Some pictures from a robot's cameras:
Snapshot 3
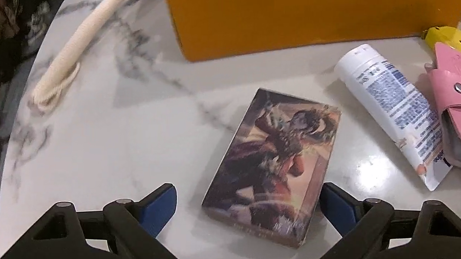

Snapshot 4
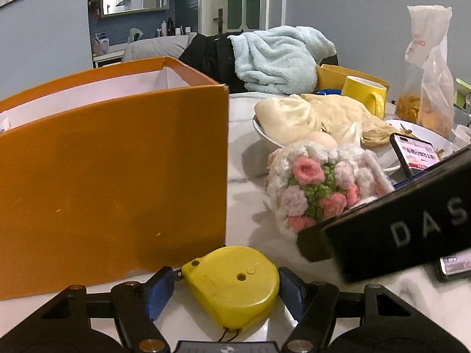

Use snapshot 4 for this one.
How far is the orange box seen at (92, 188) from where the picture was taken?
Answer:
The camera is 111 mm from the orange box seen at (92, 188).
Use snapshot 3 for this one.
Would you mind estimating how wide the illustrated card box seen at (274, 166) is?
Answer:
Somewhere near 55 mm.
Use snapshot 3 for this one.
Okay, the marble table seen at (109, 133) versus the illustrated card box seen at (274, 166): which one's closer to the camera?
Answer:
Pretty sure it's the illustrated card box.
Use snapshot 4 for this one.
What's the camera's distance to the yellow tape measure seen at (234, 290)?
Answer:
Looks like 131 mm.
